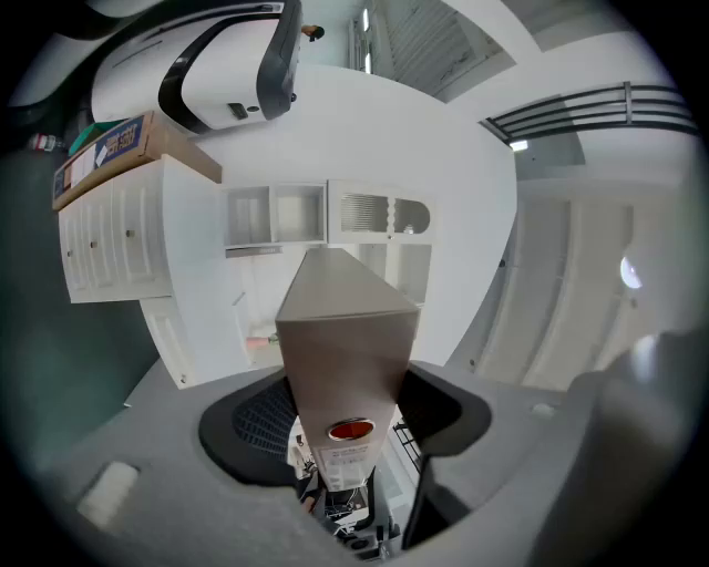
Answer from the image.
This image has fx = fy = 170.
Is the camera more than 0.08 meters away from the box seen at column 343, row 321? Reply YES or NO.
NO
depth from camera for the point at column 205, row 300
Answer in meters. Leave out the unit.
0.52
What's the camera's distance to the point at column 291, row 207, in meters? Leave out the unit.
0.92
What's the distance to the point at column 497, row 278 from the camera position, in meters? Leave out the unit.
3.39
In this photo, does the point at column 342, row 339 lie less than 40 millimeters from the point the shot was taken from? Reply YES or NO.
NO
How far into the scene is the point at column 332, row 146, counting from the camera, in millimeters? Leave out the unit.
876
